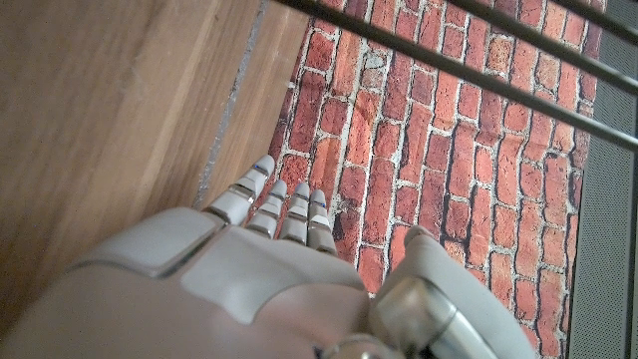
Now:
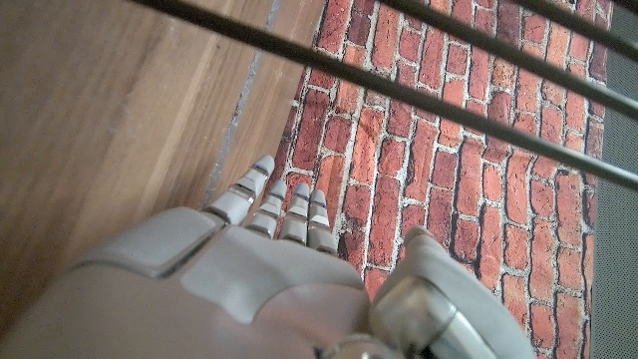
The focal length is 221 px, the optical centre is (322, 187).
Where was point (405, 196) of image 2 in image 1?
[399, 178]
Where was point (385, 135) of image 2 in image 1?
[380, 118]
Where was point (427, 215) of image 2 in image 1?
[420, 197]
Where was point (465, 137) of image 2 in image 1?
[458, 120]
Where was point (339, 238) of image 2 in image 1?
[335, 218]
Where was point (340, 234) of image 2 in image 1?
[336, 214]
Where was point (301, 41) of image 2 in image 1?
[296, 21]
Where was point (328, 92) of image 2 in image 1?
[324, 74]
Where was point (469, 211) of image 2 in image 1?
[460, 193]
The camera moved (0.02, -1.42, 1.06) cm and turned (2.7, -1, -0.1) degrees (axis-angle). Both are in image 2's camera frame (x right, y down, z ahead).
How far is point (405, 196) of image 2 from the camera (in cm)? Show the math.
In image 1: (399, 178)
Lens distortion: small
Corrected for the turn = (399, 178) rotated by (-2.7, 1, 0.1) degrees = (403, 189)
Parallax in y = 189 - 196 = -7 px, too small to triangulate
Estimated depth: about 51.3 cm
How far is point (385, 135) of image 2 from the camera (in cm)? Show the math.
In image 1: (380, 118)
Lens distortion: small
Corrected for the turn = (380, 118) rotated by (-2.7, 1, 0.1) degrees = (383, 129)
Parallax in y = 129 - 135 = -6 px, too small to triangulate
Estimated depth: about 52.9 cm
